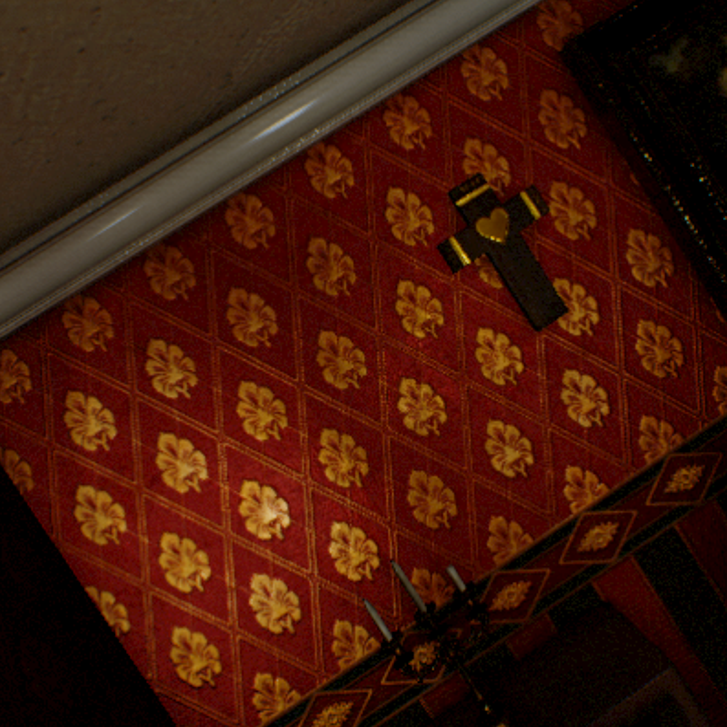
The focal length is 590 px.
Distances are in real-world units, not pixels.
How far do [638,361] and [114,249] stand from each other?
204 centimetres

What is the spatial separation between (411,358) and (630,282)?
3.01ft

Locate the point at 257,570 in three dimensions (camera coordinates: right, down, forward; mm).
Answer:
(-400, 790, 2249)

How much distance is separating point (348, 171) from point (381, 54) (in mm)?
438

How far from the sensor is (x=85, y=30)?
1425 mm

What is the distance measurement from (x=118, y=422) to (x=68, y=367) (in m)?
0.27

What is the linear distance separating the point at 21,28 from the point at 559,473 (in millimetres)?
2121

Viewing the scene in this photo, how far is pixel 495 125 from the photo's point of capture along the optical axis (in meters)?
2.27

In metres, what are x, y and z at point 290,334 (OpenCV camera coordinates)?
(-0.27, -0.11, 2.26)

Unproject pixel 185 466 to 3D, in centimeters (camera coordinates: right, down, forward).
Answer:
(-67, 39, 225)

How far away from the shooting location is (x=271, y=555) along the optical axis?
7.38 feet

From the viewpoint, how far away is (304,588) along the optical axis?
2249mm

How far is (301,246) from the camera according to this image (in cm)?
226

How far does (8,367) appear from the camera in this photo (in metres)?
2.26

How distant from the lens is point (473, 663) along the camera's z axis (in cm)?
225

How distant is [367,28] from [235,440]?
159 cm

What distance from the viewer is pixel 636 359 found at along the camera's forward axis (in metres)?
2.26

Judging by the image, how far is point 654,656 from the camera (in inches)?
71.5
